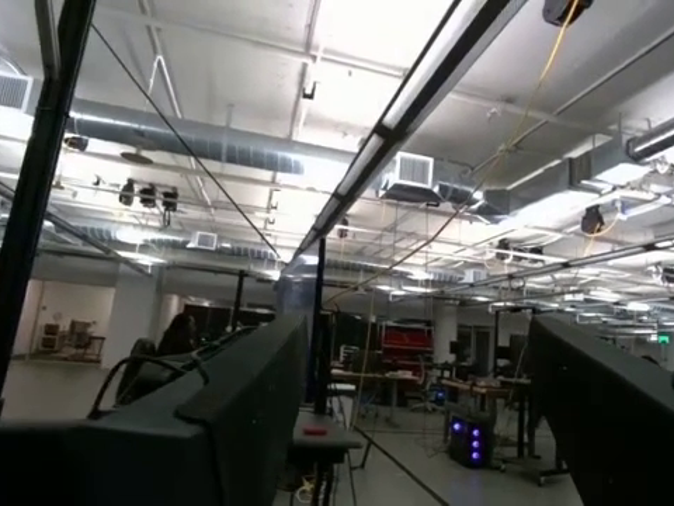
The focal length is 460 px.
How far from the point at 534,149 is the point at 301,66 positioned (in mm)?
2115

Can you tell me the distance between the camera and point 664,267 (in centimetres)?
502.4

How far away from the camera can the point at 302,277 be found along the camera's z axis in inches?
55.79

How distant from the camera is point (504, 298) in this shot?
563.7 cm

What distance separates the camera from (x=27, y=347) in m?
5.000

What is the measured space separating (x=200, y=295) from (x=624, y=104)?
4608 mm

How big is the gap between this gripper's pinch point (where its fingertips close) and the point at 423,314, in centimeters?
583.0

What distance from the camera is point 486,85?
10.136 ft

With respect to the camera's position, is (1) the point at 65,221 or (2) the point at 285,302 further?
(1) the point at 65,221

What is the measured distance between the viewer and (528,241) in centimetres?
557.0

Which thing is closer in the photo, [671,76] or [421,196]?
[671,76]

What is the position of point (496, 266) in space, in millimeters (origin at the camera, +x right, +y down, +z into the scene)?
(2037, 170, 5671)

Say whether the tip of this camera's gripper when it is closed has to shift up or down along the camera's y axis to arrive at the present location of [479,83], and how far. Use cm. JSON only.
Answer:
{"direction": "up", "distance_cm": 119.0}

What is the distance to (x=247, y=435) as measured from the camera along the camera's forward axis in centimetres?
7.2

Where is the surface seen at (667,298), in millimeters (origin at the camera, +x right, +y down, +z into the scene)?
(3914, 541, 5040)

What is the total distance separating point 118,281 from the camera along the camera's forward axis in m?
5.342

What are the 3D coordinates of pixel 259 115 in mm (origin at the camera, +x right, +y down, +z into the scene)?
(-622, -1110, 3777)

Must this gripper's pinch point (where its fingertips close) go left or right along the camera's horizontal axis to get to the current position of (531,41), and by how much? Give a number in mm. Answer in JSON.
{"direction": "right", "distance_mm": 1139}

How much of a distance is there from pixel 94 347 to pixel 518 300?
493.3 cm

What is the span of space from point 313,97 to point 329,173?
59.1 centimetres

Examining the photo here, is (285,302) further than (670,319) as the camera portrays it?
No

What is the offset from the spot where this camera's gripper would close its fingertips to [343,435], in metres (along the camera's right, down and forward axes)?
(0.002, 0.551, 1.324)

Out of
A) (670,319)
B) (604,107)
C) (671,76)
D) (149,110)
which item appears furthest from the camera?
(670,319)

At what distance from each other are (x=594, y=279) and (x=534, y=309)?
2.665 feet

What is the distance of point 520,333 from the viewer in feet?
18.045

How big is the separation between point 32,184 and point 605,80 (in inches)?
127.40

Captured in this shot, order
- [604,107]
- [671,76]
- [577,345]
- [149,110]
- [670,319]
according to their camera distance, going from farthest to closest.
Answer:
[670,319] → [149,110] → [604,107] → [671,76] → [577,345]
